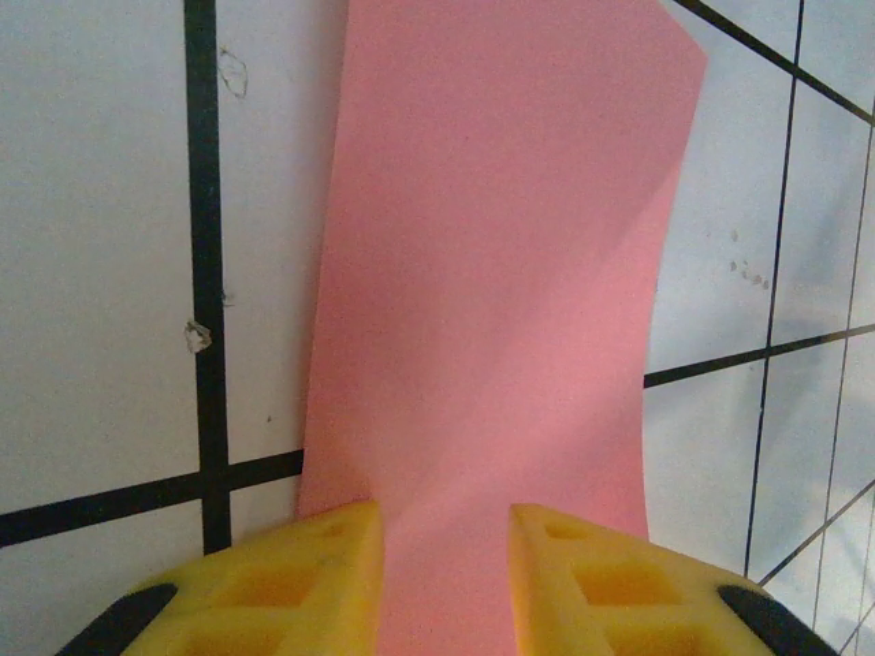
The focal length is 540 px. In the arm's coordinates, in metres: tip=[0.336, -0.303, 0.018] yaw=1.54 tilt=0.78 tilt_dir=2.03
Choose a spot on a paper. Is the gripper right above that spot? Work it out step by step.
Paper: pixel (506, 272)
Going straight down, the gripper lands at: (414, 512)
Gap right in the picture ≈ 0.023 m
Gap up in the picture ≈ 0.044 m
Picture right, in the arm's axes = (cos(yaw), sin(yaw)) = (cos(1.54), sin(1.54)) = (0.031, 1.000)
Picture up, in the arm's axes = (-sin(yaw), cos(yaw)) = (-1.000, 0.031)
Move = gap right × picture right + gap up × picture up = 0.023 × (0.031, 1.000) + 0.044 × (-1.000, 0.031) = (-0.043, 0.024) m
Target = tip + move = (0.336, -0.303) + (-0.043, 0.024) = (0.293, -0.279) m
Length of the move = √((-0.043)² + 0.024²) = 0.049 m
Lined up (within 0.02 m)? 0.049 ≥ 0.02, so no
